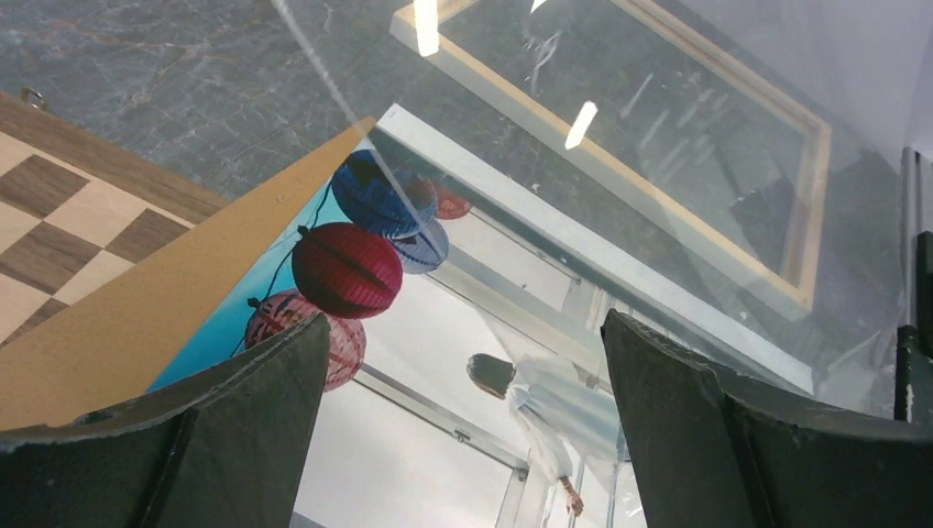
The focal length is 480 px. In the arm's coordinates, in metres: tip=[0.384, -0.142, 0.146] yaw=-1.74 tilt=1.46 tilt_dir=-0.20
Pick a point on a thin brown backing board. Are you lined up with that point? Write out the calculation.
Thin brown backing board: at (91, 356)
Going straight down, the gripper lands at: (407, 422)
Error right in the picture ≈ -0.142 m
Error up in the picture ≈ 0.014 m
Picture right, in the arm's axes = (cos(yaw), sin(yaw)) = (cos(-1.74), sin(-1.74)) = (-0.168, -0.986)
Picture up, in the arm's axes = (-sin(yaw), cos(yaw)) = (0.986, -0.168)
Move = error right × picture right + error up × picture up = -0.142 × (-0.168, -0.986) + 0.014 × (0.986, -0.168) = (0.038, 0.138) m
Goal = tip + move = (0.384, -0.142) + (0.038, 0.138) = (0.422, -0.004) m
Length of the move = √(0.038² + 0.138²) = 0.143 m
Lined up (within 0.02 m)? 0.143 ≥ 0.02, so no
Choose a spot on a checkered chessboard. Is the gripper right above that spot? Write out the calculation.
Checkered chessboard: at (83, 230)
Going straight down, the gripper lands at: (407, 422)
Error right in the picture ≈ -0.169 m
Error up in the picture ≈ 0.078 m
Picture right, in the arm's axes = (cos(yaw), sin(yaw)) = (cos(-1.74), sin(-1.74)) = (-0.168, -0.986)
Picture up, in the arm's axes = (-sin(yaw), cos(yaw)) = (0.986, -0.168)
Move = error right × picture right + error up × picture up = -0.169 × (-0.168, -0.986) + 0.078 × (0.986, -0.168) = (0.105, 0.154) m
Goal = tip + move = (0.384, -0.142) + (0.105, 0.154) = (0.489, 0.012) m
Length of the move = √(0.105² + 0.154²) = 0.186 m
Lined up (within 0.02 m)? 0.186 ≥ 0.02, so no
